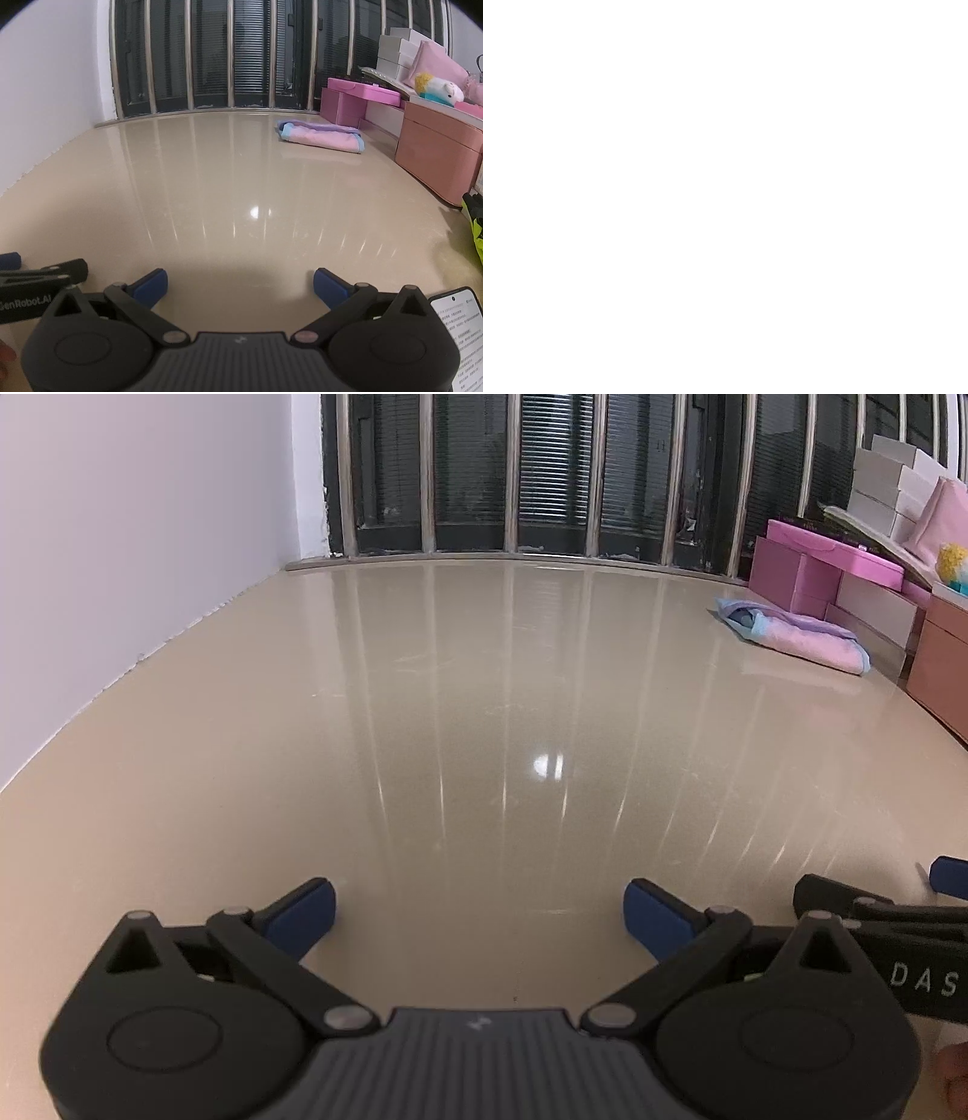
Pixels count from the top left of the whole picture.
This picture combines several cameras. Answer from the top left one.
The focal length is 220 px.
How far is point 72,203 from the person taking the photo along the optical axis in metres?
0.264

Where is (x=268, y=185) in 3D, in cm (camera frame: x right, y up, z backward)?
(3.3, 4.1, -28.5)

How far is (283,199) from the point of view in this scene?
25.8cm

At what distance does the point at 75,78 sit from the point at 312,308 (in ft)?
2.935

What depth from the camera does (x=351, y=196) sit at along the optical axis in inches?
10.41

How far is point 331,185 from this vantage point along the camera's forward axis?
28.5 cm

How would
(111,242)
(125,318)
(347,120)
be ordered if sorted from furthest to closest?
(347,120)
(111,242)
(125,318)

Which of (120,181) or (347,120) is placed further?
(347,120)

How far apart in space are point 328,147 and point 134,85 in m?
0.714

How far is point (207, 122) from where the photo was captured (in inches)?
22.17

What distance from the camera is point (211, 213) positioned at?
0.237 metres

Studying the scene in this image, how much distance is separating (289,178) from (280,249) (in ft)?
0.450

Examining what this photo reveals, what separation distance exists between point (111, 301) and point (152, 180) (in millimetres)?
259

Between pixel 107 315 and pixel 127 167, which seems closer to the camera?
pixel 107 315

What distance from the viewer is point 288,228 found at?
0.217 meters

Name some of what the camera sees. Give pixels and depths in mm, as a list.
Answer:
- bare table [211, 196]: 266 mm

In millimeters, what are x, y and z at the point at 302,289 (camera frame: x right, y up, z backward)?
(46, -54, -160)

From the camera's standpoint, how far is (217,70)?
630 millimetres
